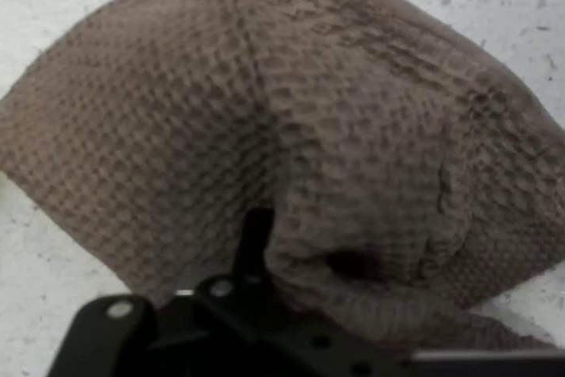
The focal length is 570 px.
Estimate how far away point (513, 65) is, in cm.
16.6
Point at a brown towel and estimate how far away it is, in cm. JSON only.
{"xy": [256, 86], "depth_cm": 13.7}
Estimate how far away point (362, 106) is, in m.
0.14
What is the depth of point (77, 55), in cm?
16.2
